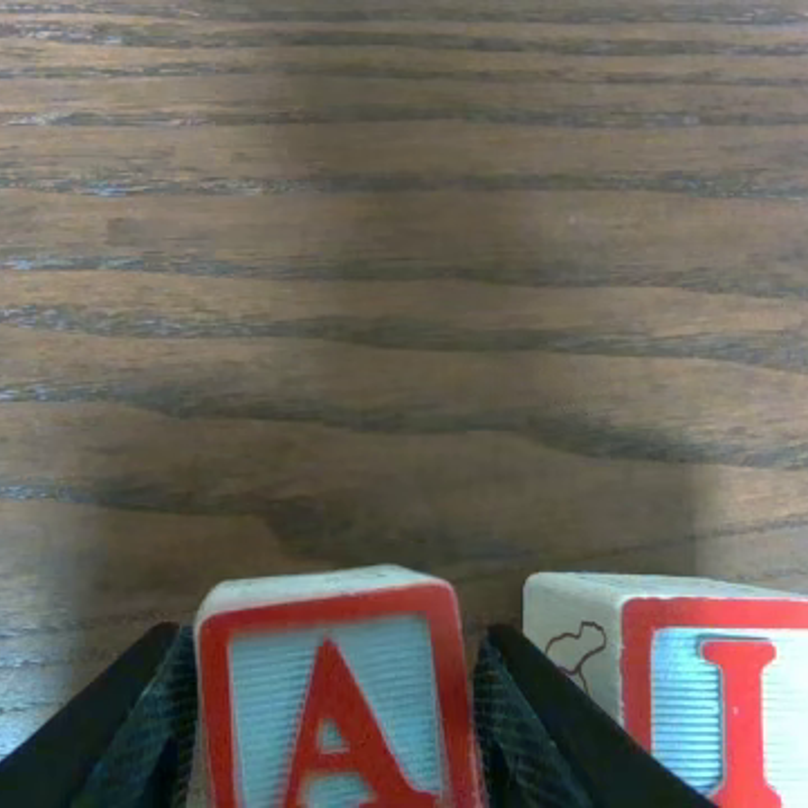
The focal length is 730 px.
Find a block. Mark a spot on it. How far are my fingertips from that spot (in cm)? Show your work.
Where the fingertips would meet: at (321, 664), depth ≈ 9.5 cm
Block: at (331, 649), depth ≈ 8.0 cm
Forward = object depth − fingertip depth = 8.0 − 9.5 = -1.5 cm
Right of the fingertips ≈ 0.1 cm
Down from the fingertips ≈ -0.7 cm
Straight-line distance = √(forward² + right² + down²) = √((-1.5)² + 0.1² + (-0.7)²) = 1.7 cm
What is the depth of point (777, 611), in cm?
8.7
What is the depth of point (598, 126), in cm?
12.8
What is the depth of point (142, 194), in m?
0.117
